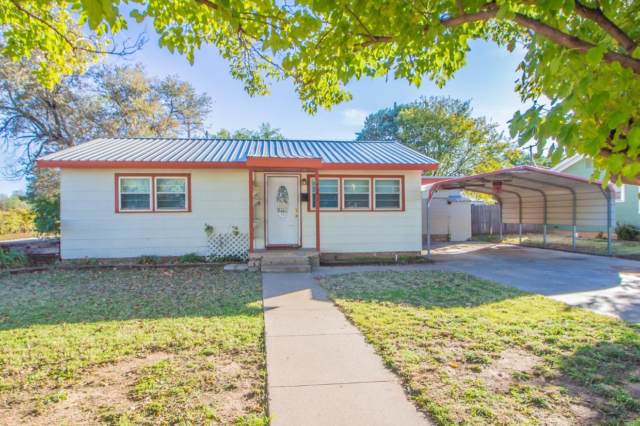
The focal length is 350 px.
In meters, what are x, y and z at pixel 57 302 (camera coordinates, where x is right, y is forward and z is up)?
(-4.39, 5.97, -1.49)

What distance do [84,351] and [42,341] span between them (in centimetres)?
80

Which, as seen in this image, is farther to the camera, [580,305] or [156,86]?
[156,86]

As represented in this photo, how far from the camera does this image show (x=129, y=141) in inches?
475

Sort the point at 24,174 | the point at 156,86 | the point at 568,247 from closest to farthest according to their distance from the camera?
the point at 568,247, the point at 24,174, the point at 156,86

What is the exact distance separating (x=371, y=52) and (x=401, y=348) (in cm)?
336

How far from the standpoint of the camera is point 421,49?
13.0 ft

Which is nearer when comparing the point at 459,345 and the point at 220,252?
the point at 459,345

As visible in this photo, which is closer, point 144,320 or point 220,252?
point 144,320

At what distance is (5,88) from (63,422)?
66.1 feet

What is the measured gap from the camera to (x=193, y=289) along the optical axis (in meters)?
6.86

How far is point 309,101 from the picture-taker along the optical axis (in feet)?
15.8

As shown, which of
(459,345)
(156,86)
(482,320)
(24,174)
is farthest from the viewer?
(156,86)

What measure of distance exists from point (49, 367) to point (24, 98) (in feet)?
62.6

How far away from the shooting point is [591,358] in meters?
3.55

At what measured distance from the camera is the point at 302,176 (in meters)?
10.4

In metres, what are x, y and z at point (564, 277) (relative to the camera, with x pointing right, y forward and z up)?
(5.59, 7.93, -1.46)

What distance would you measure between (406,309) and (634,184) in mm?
3733

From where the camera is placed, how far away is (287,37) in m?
3.26

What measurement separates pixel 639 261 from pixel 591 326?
7.92 m

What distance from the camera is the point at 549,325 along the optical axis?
4.52m

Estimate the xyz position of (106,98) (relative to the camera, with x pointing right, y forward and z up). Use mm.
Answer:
(-11720, 19237, 6320)

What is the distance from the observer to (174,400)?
2.87m
